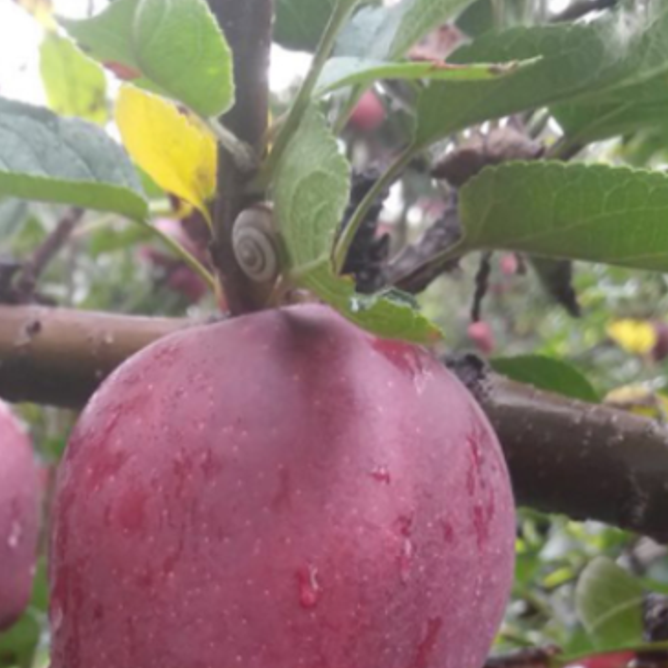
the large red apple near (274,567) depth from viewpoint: 333 mm
